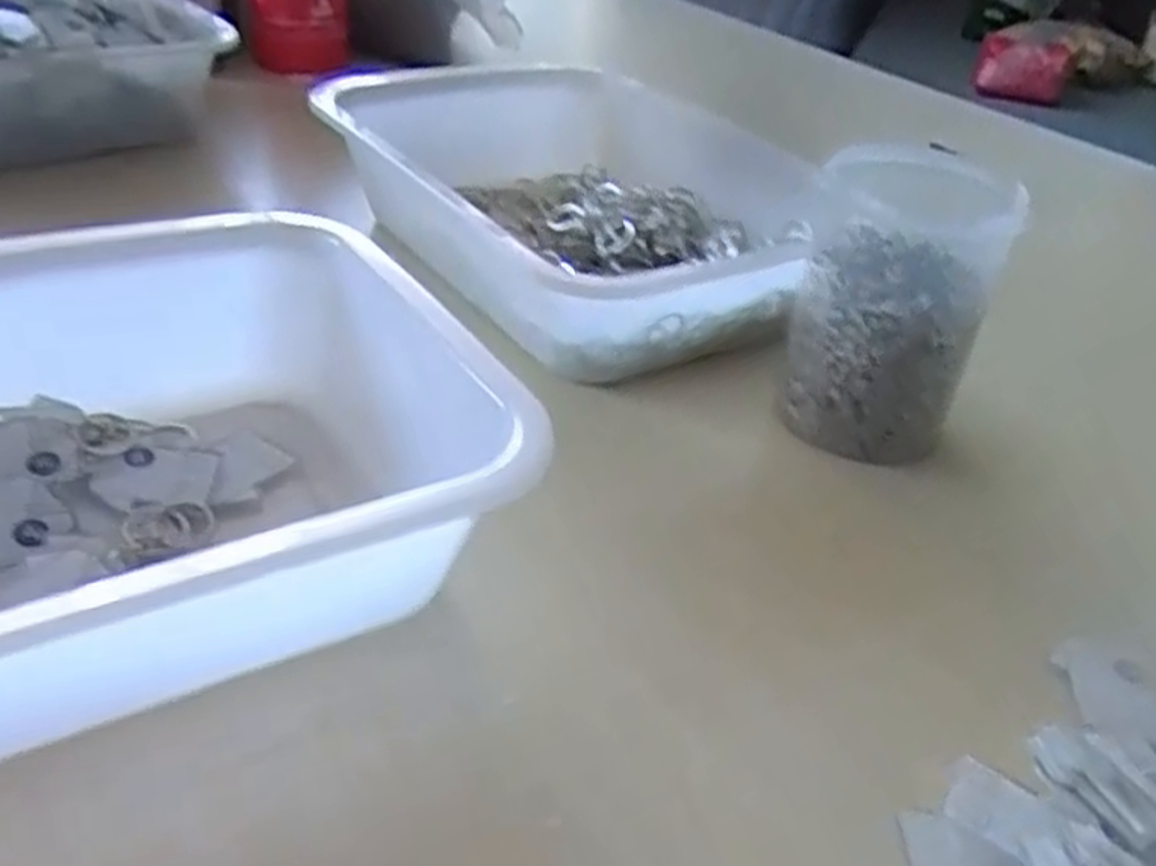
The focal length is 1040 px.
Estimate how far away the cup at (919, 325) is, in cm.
52.1
